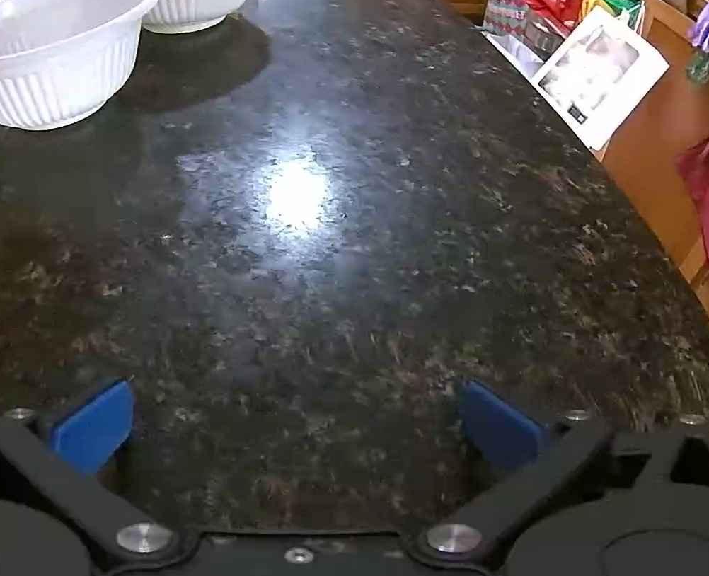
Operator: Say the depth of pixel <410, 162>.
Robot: ~243 mm.
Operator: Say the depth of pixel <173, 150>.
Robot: ~236 mm.
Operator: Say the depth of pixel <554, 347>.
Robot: ~185 mm.
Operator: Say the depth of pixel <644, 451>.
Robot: ~78 mm.
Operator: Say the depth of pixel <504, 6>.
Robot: ~2158 mm.
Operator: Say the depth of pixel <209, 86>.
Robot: ~274 mm.
